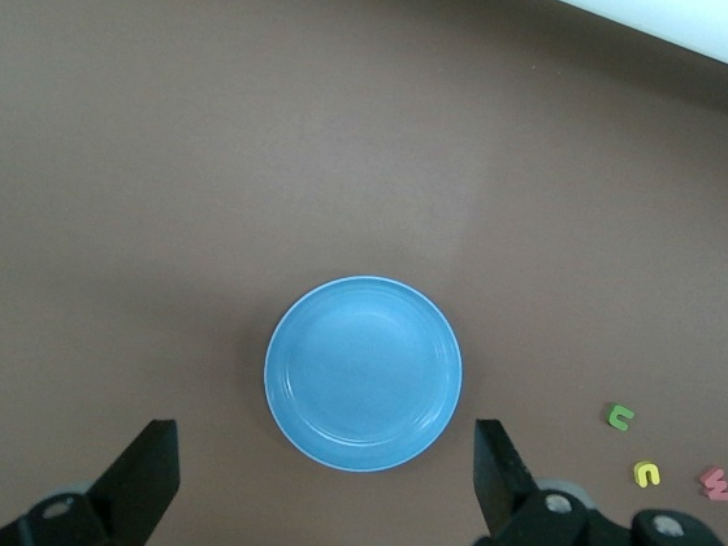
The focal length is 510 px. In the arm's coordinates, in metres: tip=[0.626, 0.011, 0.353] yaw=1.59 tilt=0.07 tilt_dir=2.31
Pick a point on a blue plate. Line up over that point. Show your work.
Blue plate: at (362, 360)
Going straight down, the gripper lands at: (331, 288)
Gap right in the picture ~ 0.030 m
Gap up in the picture ~ -0.078 m
Picture right, in the arm's axes = (cos(yaw), sin(yaw)) = (cos(1.59), sin(1.59)) = (-0.019, 1.000)
Picture up, in the arm's axes = (-sin(yaw), cos(yaw)) = (-1.000, -0.019)
Move = gap right * picture right + gap up * picture up = 0.030 * (-0.019, 1.000) + (-0.078) * (-1.000, -0.019) = (0.077, 0.031) m
Target = tip + move = (0.626, 0.011) + (0.077, 0.031) = (0.703, 0.042) m
Distance to move = sqrt(0.077**2 + 0.031**2) = 0.083 m
Lined up to begin with (within 0.02 m)? 0.083 >= 0.02, so no
